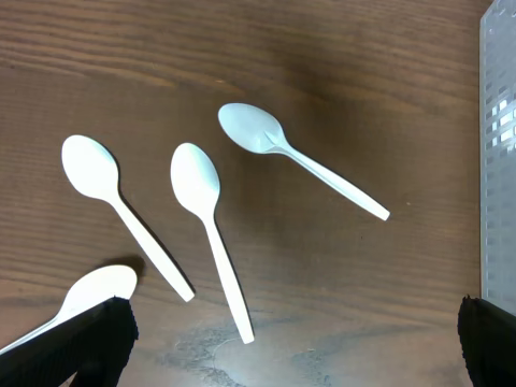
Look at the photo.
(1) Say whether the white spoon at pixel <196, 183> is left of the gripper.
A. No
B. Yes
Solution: B
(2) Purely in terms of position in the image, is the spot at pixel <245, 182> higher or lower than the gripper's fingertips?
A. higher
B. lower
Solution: A
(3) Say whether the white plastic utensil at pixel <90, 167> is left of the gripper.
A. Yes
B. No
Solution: A
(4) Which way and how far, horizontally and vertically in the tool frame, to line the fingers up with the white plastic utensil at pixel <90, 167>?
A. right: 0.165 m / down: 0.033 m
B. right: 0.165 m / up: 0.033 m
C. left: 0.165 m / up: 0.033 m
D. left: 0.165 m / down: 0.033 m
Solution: D
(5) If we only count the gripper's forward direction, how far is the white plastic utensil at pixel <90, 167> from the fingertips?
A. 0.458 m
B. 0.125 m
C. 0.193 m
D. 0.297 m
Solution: C
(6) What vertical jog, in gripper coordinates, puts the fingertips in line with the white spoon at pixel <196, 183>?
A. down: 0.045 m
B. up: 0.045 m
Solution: A
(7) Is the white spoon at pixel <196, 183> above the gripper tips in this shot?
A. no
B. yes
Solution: B
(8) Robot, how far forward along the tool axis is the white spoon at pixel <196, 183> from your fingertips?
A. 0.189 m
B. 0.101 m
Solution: A
